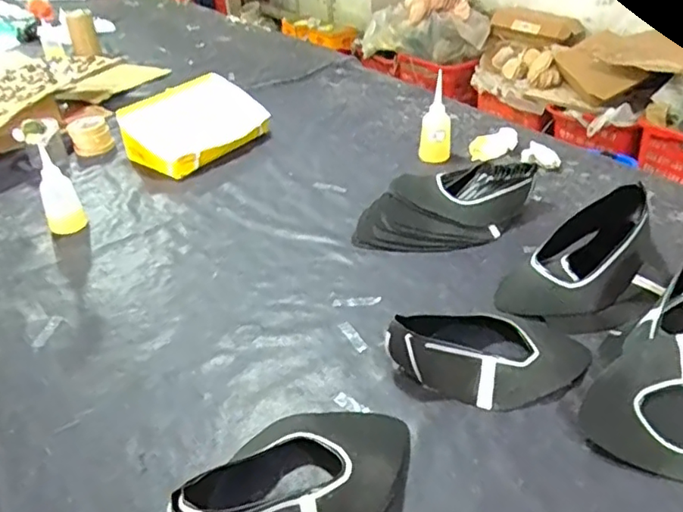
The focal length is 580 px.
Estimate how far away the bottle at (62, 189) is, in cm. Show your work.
Edges: (38, 143), (78, 232)
Actual span: about 17.8 cm
Span in pixels = sqrt((78 - 38)^2 + (232 - 143)^2) = 98 px
Depth = focal length * actual span / span in pixels = 580 * 17.8 / 98 = 105.3 cm
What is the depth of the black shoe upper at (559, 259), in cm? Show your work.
Edges: (502, 312), (643, 186)
Actual span: about 27.8 cm
Span in pixels = sqrt((643 - 502)^2 + (312 - 186)^2) = 189 px
Depth = focal length * actual span / span in pixels = 580 * 27.8 / 189 = 85.3 cm
